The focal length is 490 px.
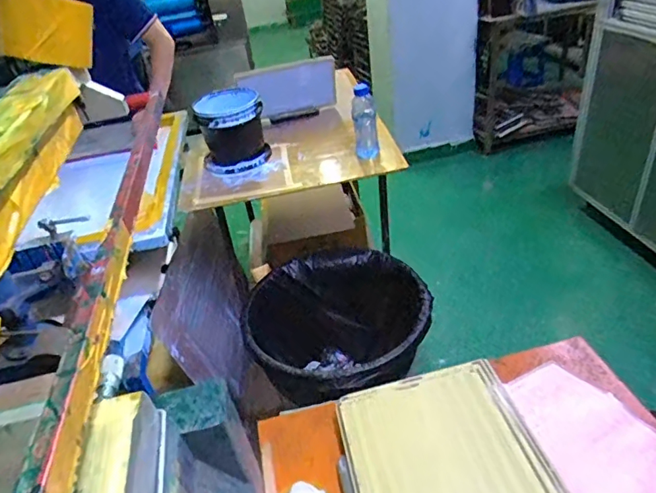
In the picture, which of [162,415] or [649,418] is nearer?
[162,415]

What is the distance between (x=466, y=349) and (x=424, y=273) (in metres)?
0.41

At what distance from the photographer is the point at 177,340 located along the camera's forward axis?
1496mm

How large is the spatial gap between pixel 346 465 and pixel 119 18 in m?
1.75

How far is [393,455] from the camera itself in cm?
87.1

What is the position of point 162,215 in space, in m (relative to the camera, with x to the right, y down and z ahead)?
(-0.444, -0.084, 1.308)

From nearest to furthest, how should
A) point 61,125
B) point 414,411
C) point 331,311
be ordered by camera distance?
1. point 61,125
2. point 414,411
3. point 331,311

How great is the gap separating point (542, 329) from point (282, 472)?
60.50 inches

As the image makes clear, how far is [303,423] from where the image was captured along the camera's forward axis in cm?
98.3

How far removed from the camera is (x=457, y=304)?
2131 mm

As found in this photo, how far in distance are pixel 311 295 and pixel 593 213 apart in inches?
54.03

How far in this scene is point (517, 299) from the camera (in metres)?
2.09

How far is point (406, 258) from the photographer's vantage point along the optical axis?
260.5cm

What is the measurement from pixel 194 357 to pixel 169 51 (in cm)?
111.9

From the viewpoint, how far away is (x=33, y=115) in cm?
34.6

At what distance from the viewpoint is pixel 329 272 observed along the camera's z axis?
5.238ft

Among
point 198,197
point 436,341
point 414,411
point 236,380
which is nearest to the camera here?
point 414,411

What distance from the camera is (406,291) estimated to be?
1.56 metres

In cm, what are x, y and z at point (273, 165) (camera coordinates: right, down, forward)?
(-17.2, -25.5, 154.5)

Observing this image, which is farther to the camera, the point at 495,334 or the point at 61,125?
the point at 495,334

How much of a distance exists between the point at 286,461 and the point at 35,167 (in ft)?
2.47

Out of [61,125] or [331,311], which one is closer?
[61,125]

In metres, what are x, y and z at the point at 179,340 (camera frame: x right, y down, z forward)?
(-0.457, 0.290, 1.509)
